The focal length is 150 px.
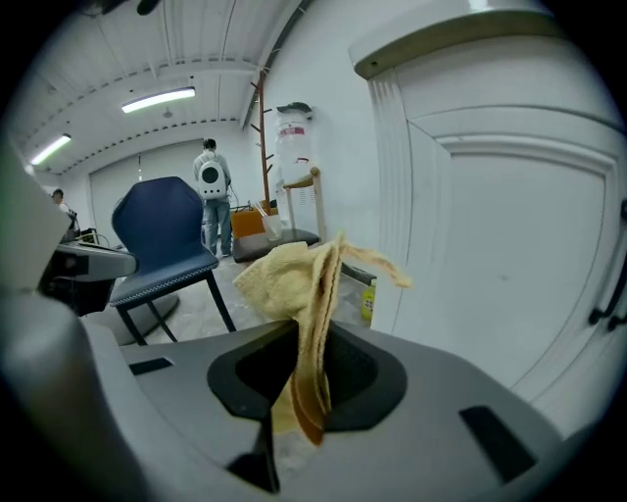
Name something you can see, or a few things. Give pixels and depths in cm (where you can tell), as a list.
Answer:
- yellow cloth [293, 293]: 10.1 cm
- white sink cabinet [508, 245]
- person [212, 224]

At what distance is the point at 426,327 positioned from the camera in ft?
0.61

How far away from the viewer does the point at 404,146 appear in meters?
0.15

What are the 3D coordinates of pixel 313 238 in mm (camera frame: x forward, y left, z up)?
(574, -5, 37)

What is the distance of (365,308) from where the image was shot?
0.66m

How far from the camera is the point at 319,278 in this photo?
3.74 inches

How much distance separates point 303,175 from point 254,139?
2423mm

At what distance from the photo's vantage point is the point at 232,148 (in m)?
3.09

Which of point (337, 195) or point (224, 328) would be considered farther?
point (337, 195)

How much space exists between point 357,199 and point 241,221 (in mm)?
1251

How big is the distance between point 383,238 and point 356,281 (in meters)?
0.85

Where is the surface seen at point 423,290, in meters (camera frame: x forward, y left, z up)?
(0.185, -0.165, -0.063)

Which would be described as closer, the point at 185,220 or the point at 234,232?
the point at 185,220

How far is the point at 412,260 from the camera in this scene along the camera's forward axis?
0.19m

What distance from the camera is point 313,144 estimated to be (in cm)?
102.6

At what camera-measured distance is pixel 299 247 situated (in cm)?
11.0

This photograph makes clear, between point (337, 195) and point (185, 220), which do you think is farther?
point (337, 195)

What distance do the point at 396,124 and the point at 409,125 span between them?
2.1 cm
